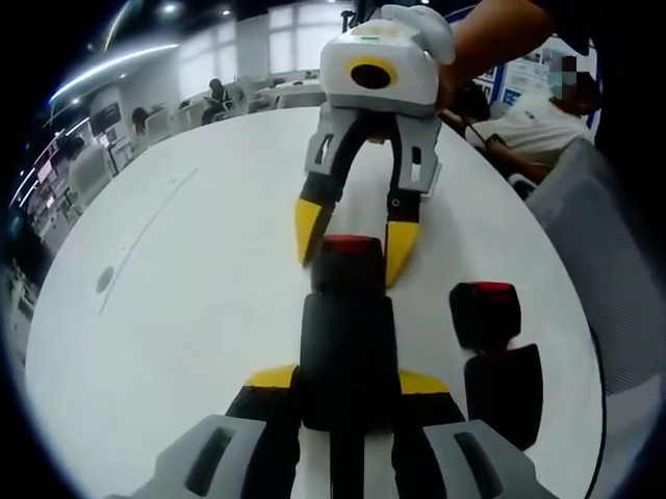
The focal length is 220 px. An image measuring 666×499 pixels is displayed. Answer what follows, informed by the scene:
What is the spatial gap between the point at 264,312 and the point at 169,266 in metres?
0.124

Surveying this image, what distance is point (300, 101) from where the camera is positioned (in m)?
1.678

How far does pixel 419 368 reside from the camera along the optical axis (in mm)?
125

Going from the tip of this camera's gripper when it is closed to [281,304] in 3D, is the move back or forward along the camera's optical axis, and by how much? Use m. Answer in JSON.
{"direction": "forward", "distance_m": 0.038}

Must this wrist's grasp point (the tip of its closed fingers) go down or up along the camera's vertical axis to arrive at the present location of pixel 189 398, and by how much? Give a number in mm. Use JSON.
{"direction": "down", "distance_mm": 29}

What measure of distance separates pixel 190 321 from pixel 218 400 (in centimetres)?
6.6

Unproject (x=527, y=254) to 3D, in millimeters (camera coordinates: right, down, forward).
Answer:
(216, -17, 193)

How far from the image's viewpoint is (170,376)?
0.109 metres

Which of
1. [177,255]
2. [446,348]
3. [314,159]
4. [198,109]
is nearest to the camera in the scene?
[446,348]

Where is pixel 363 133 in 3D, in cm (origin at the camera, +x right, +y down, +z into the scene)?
(1.8, -11.6, 16.4)

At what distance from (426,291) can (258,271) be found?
13.4 centimetres

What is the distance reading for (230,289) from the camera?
15.9cm

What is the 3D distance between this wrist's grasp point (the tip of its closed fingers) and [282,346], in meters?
0.047

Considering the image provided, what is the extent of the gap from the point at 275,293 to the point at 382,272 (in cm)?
7.9

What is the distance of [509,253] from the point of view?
0.630ft

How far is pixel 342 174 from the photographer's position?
16.8cm

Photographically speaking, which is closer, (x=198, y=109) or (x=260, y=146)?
(x=260, y=146)

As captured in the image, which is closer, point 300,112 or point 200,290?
point 200,290

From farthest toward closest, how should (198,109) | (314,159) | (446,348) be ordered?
(198,109), (314,159), (446,348)

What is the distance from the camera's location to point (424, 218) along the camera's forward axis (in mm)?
217

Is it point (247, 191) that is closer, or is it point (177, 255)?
point (177, 255)

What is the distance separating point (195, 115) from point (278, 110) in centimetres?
306.9

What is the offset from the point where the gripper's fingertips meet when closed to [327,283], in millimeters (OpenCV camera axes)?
(-13, -49, 24)

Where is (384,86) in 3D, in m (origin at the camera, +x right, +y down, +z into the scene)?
(0.028, -0.121, 0.109)

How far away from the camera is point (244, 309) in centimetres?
14.9

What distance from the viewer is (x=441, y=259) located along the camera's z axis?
0.601 ft

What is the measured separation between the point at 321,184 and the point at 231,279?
104mm
